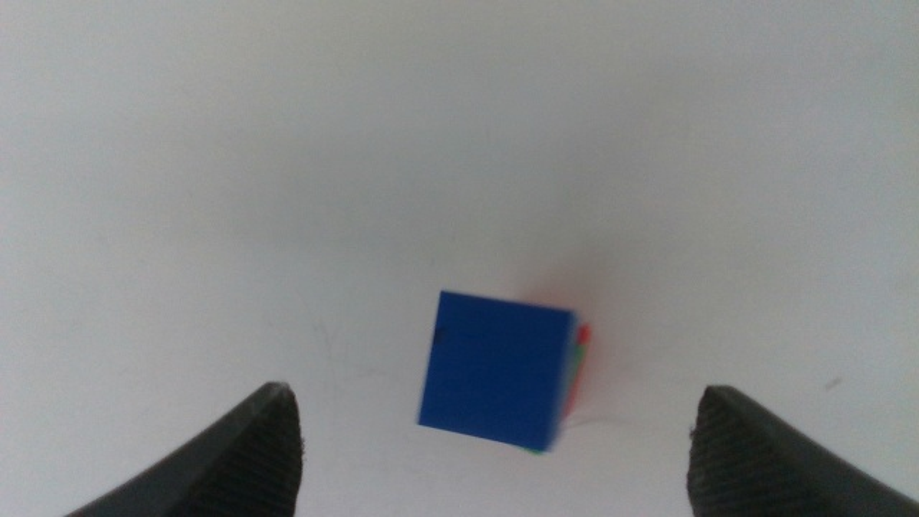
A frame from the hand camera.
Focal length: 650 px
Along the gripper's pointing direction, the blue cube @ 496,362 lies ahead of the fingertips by one hundred eight millimetres.
